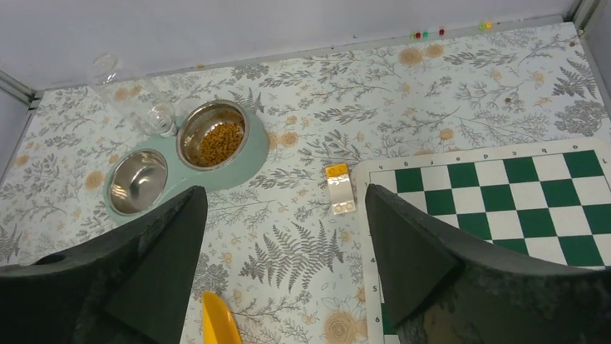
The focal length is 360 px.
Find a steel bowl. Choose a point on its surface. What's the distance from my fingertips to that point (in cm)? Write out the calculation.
Where the fingertips would meet: pixel (285, 192), depth ≈ 14.9 cm
Steel bowl: pixel (138, 181), depth ≈ 63.8 cm
Forward = object depth - fingertip depth = 63.8 - 14.9 = 48.9 cm
Right of the fingertips ≈ -26.5 cm
Down from the fingertips ≈ 4.2 cm
Distance = sqrt(forward^2 + right^2 + down^2) = sqrt(48.9^2 + (-26.5)^2 + 4.2^2) = 55.8 cm
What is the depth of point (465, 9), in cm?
60.9
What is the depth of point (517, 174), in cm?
49.2
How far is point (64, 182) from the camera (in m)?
0.72
